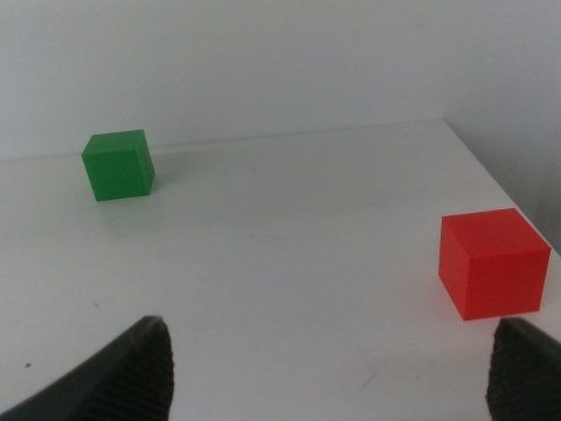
est. distance the red cube at (492, 263) to the green cube at (118, 165) (millimetres) ... 354
3D dist pixel (159, 252) to pixel (426, 388) (millimetres) ... 246
camera range to the green cube at (118, 165) (millimetres) ... 513
